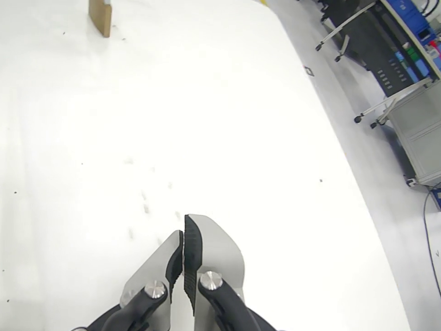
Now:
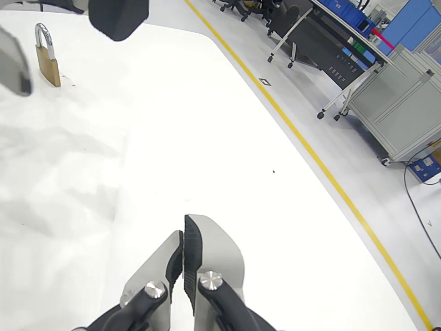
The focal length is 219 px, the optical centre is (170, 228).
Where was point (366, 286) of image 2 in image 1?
[386, 318]
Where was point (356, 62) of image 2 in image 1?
[406, 70]
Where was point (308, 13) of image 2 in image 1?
[369, 8]
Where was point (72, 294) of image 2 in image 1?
[97, 284]
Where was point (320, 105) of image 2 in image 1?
[360, 109]
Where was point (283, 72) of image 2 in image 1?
[329, 65]
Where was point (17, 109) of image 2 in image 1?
[60, 58]
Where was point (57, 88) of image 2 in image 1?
[105, 39]
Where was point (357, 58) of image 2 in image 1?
[408, 66]
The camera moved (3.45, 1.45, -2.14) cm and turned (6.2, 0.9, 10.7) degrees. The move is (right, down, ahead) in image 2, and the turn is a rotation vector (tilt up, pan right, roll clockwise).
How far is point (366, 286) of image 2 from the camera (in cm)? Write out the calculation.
Match in image 1: (386, 318)
Lens distortion: too large to triangulate
Depth ≈ 27.6 cm
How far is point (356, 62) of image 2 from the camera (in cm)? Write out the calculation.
Match in image 1: (406, 70)
Lens distortion: too large to triangulate
Depth ≈ 202.9 cm
